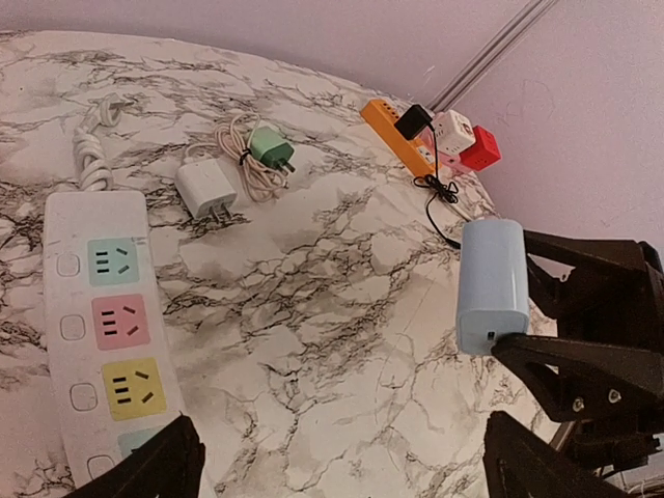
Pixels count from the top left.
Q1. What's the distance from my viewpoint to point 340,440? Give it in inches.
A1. 10.0

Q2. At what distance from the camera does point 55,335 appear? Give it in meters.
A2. 0.155

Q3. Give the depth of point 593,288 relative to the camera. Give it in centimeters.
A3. 14.4

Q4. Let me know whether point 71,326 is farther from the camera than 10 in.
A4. no

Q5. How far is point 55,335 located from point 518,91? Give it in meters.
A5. 0.852

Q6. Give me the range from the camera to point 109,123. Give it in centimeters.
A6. 26.8

